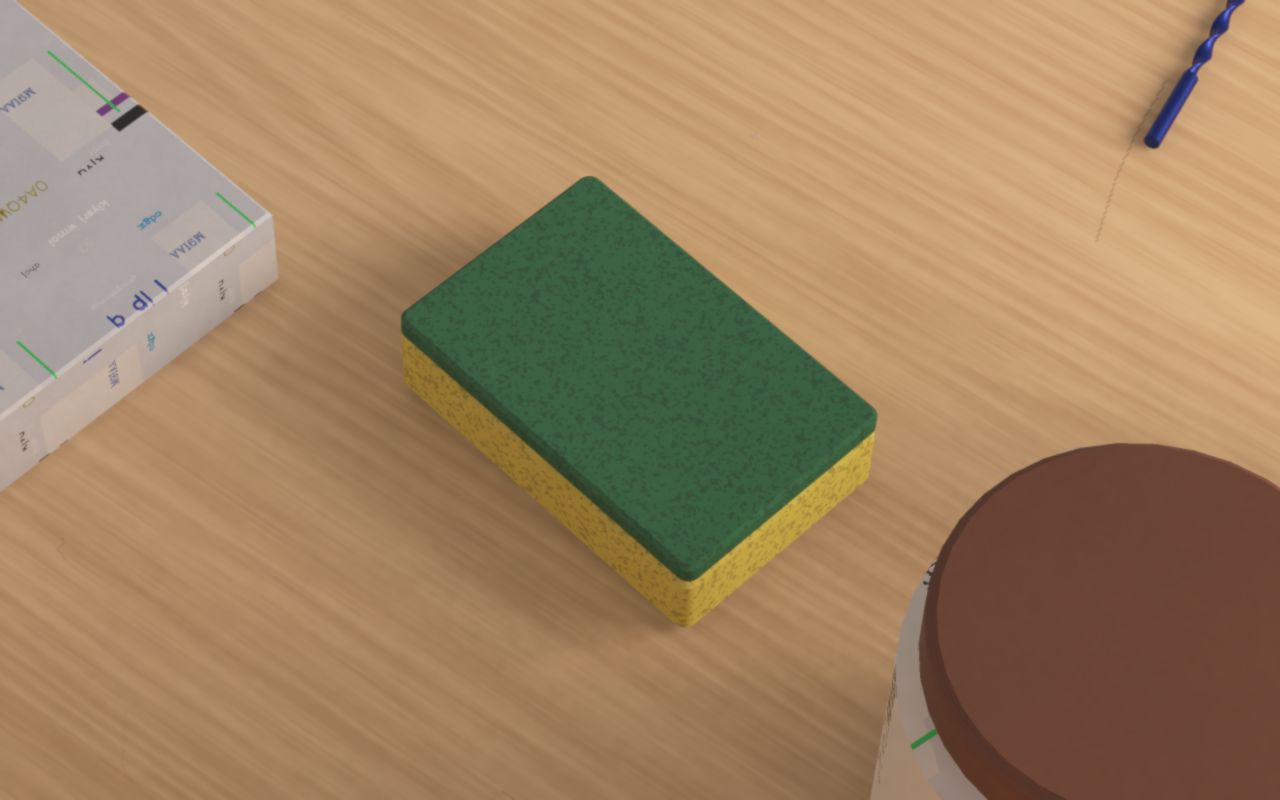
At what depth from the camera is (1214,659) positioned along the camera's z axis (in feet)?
2.010

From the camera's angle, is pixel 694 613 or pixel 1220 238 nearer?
pixel 694 613

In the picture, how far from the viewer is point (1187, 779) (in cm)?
59.9

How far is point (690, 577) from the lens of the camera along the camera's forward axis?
717 mm

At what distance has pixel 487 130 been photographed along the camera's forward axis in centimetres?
81.0

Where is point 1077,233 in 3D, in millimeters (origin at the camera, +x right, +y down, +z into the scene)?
(100, -38, 798)

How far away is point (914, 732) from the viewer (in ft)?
2.047

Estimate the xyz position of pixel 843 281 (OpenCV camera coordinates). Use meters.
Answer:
(0.046, -0.027, 0.789)

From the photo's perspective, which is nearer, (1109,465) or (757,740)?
(1109,465)

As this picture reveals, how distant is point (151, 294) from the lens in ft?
2.461

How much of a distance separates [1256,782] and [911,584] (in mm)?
155

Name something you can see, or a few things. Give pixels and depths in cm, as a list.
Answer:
- sponge [637, 398]: 73.8 cm

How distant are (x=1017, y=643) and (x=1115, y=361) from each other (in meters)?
0.177

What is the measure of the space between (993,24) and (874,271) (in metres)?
0.080

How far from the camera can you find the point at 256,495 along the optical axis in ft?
2.467

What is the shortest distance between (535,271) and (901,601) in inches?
4.20

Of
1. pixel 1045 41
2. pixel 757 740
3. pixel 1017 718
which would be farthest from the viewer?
pixel 1045 41

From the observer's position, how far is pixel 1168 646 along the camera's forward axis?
0.614 metres
